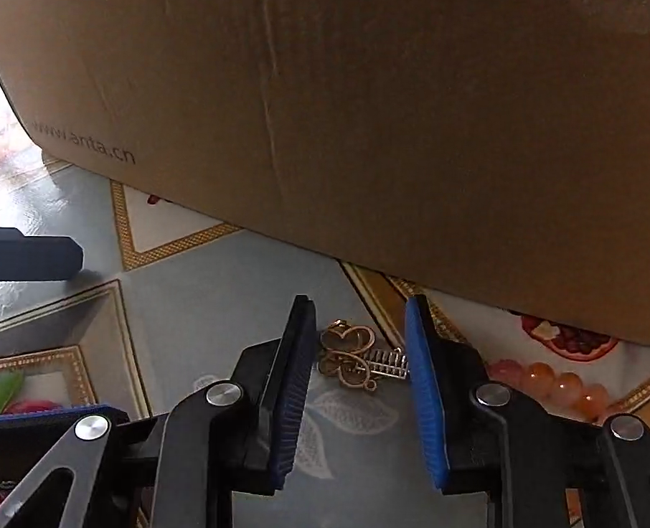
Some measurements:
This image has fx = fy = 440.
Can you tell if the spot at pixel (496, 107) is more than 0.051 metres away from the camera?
yes
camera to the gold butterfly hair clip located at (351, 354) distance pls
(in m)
I'd say 0.129 metres.
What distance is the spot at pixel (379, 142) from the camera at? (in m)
It's 0.096 metres away.
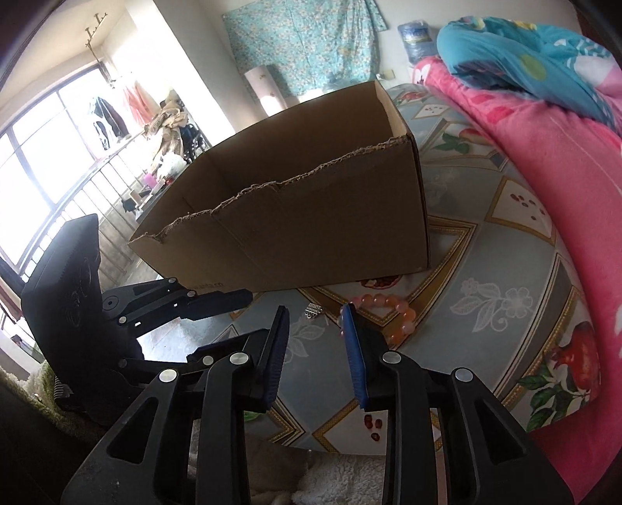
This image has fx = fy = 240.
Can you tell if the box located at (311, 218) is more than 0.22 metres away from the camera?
no
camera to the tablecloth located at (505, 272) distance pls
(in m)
I'd say 0.130 metres.
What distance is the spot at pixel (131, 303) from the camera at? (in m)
It's 0.140 metres away.
